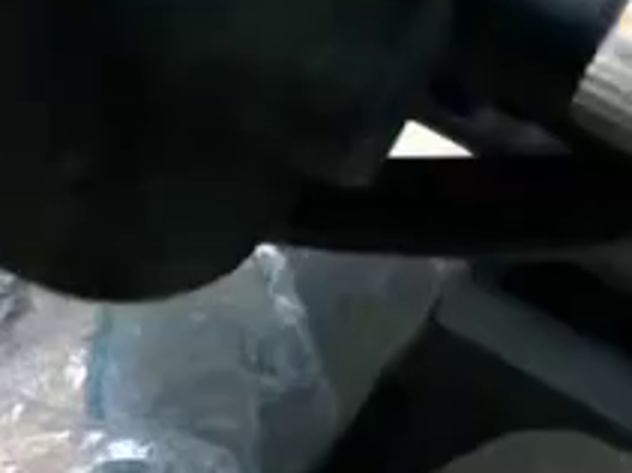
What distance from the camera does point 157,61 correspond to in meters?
0.06

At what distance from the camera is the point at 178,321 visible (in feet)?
0.44

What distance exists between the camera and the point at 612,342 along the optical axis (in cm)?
9.3

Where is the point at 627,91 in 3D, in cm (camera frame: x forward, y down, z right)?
(6.7, -1.0, 2.2)

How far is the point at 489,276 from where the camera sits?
0.315 feet

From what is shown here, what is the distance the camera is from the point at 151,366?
13.2 centimetres

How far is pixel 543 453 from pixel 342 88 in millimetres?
74

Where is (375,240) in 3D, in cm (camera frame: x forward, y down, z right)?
(7.6, 0.1, 0.5)

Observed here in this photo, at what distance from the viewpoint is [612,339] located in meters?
0.09

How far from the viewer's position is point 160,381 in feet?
0.43

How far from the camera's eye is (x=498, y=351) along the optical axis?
0.302ft

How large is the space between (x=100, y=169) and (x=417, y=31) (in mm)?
21

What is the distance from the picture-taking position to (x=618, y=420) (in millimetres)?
90

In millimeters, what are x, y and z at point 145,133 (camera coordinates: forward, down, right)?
(59, -6, -10)
